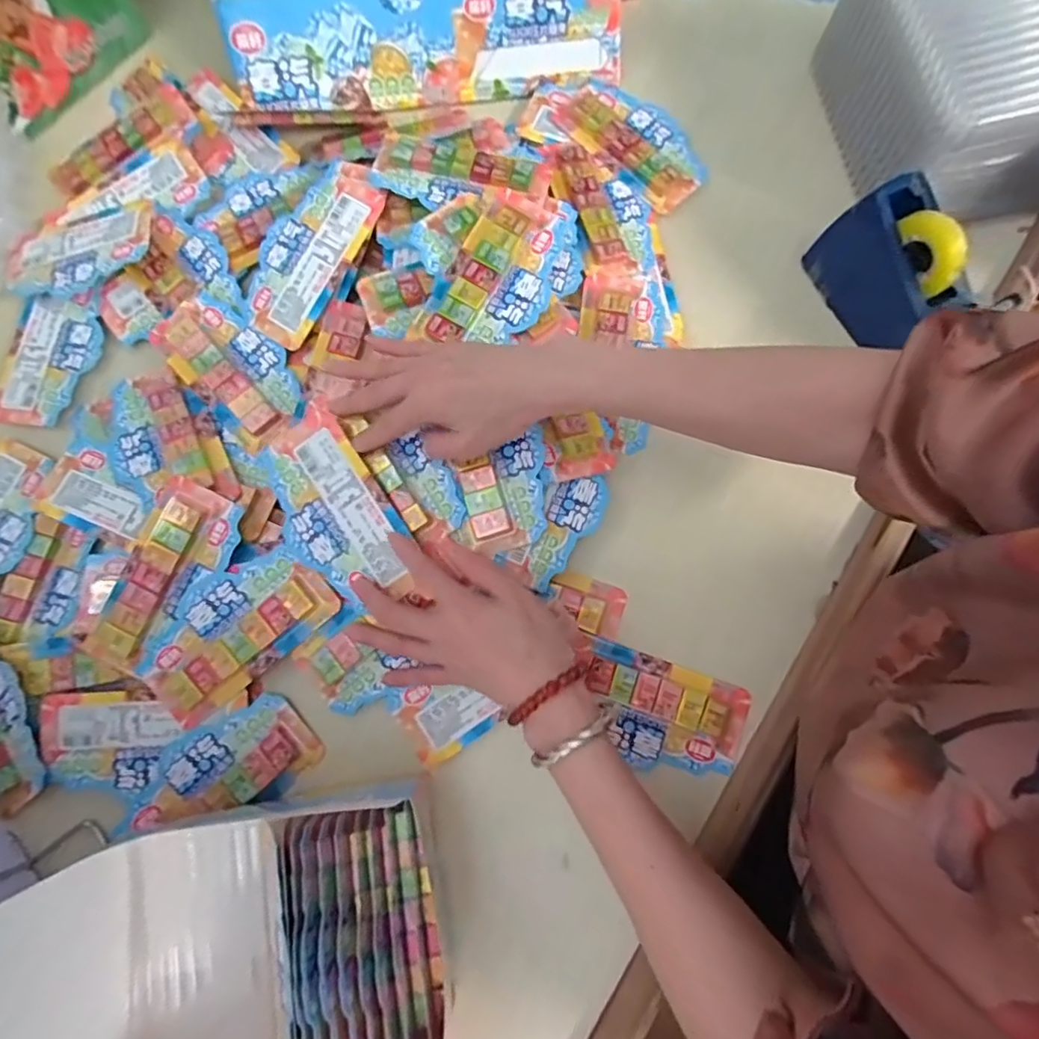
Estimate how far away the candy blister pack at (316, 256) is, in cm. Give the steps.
Opposite edges: (365, 167), (258, 328)
True size ~ 16.1 cm
Apparent size = sqrt((365 - 258)**2 + (328 - 167)**2) = 193 px
Focal length ~ 570 px
Distance = focal length * true size / apparent size = 570 * 16.1 / 193 = 47.5 cm
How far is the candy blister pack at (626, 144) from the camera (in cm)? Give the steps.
Opposite edges: (577, 90), (696, 191)
True size ~ 13.9 cm
Apparent size = sqrt((696 - 577)**2 + (191 - 90)**2) = 156 px
Distance = focal length * true size / apparent size = 570 * 13.9 / 156 = 50.8 cm
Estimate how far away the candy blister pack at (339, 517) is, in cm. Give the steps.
Opposite edges: (295, 424), (405, 595)
True size ~ 14.7 cm
Apparent size = sqrt((405 - 295)**2 + (595 - 424)**2) = 203 px
Distance = focal length * true size / apparent size = 570 * 14.7 / 203 = 41.3 cm
